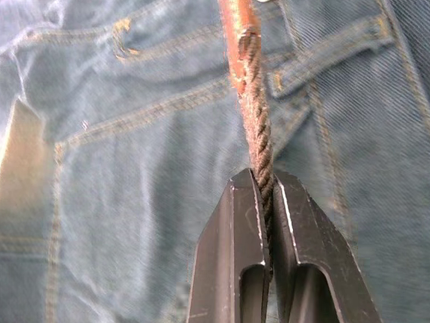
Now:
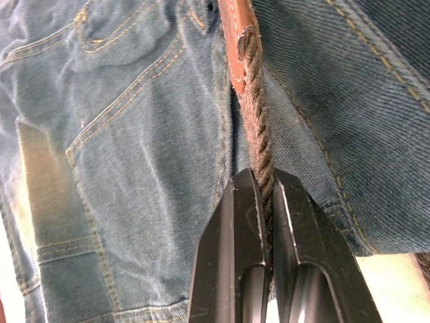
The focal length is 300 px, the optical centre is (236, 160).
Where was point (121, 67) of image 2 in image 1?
[147, 83]
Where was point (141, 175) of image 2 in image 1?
[130, 196]
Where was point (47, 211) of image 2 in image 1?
[10, 200]
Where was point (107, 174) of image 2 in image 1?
[93, 183]
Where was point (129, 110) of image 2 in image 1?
[140, 128]
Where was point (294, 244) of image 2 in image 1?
on the gripper
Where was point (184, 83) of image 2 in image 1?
[208, 124]
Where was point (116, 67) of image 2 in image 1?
[143, 83]
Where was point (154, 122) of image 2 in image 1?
[163, 149]
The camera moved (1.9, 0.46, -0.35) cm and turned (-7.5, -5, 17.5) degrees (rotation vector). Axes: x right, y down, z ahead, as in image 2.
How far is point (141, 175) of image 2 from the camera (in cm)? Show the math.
Same point in image 1: (130, 196)
Lens distortion: small
With the camera's turn undone = (130, 196) rotated by (7.5, 5, -17.5) degrees = (169, 182)
Parallax in x = 169 - 141 = 28 px
Pixels from centre = 169 - 236 = -67 px
Depth = (focal length · move right - pixels from centre · move ahead) / parallax = (300 · 1.9 - (-67) · (-0.35)) / 28 = (570 - 23.45) / 28 = 546.55 / 28 = 19.5 cm
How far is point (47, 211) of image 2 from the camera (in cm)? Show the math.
Same point in image 1: (10, 200)
Lens distortion: small
With the camera's turn undone = (10, 200) rotated by (7.5, 5, -17.5) degrees = (67, 217)
Parallax in x = 67 - 47 = 20 px
Pixels from centre = 67 - 236 = -169 px
Depth = (focal length · move right - pixels from centre · move ahead) / parallax = (300 · 1.9 - (-169) · (-0.35)) / 20 = (570 - 59.15) / 20 = 510.85 / 20 = 25.5 cm
